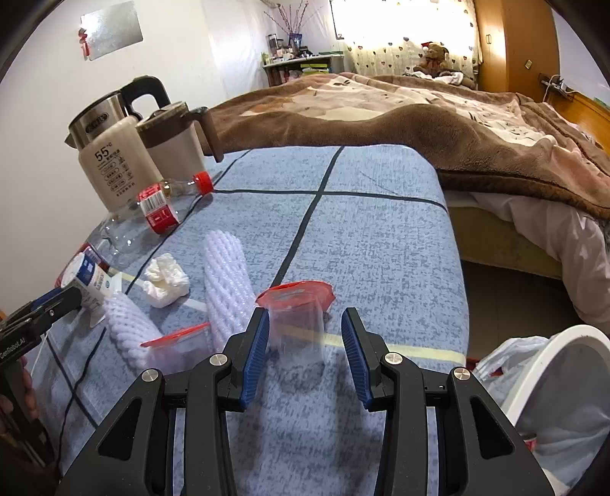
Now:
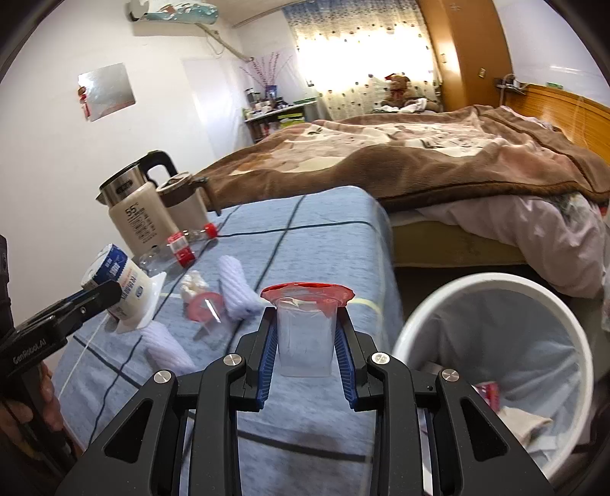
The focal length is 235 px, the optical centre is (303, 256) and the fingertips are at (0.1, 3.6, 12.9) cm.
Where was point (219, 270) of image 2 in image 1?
[206, 257]
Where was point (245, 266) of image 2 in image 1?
[250, 250]
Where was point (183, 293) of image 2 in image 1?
[146, 290]
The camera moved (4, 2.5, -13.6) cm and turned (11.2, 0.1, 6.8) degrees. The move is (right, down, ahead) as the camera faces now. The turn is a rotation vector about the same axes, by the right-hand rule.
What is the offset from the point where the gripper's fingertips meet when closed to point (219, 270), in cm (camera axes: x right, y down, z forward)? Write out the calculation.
In image 1: (206, 257)
Lens distortion: small
Corrected for the turn = (206, 257) rotated by (-11.2, -0.1, -6.8) degrees = (207, 315)
Disparity in y = 315 - 270 = 45 px
Pixels from centre = 315 - 256 = 59 px
Depth = (focal length * move down - pixels from centre * move ahead) / disparity = (235 * 2.5 - 59 * (-13.6)) / 45 = (587.5 - (-802.4)) / 45 = 1389.9 / 45 = 30.9 cm
Right of the camera: about -11.6 cm
Down from the camera: about 1.9 cm
From the fingertips = (right, down, depth) - fingertips = (-11.6, 1.9, 30.9) - (0.1, 3.6, 12.9) = (-11.7, -1.7, 18.0) cm
Between the fingers? no
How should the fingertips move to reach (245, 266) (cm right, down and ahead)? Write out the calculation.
In image 1: (250, 250)
Lens distortion: small
Corrected for the turn = (250, 250) rotated by (-11.2, -0.1, -6.8) degrees = (251, 303)
Disparity in y = 303 - 266 = 37 px
Pixels from centre = 303 - 256 = 47 px
Depth = (focal length * move down - pixels from centre * move ahead) / disparity = (235 * 2.5 - 47 * (-13.6)) / 37 = (587.5 - (-639.2)) / 37 = 1226.7 / 37 = 33.2 cm
Right of the camera: about -8.4 cm
Down from the camera: about 1.4 cm
From the fingertips = (right, down, depth) - fingertips = (-8.4, 1.4, 33.2) - (0.1, 3.6, 12.9) = (-8.5, -2.2, 20.3) cm
Between the fingers? no
